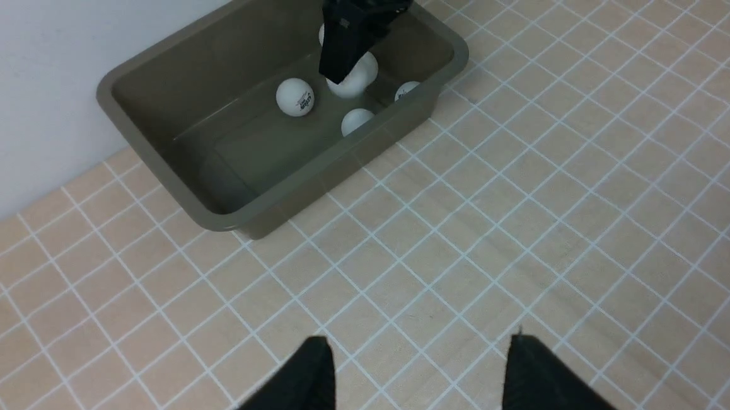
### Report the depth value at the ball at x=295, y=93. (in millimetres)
596 mm

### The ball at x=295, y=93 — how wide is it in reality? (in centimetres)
4.0 cm

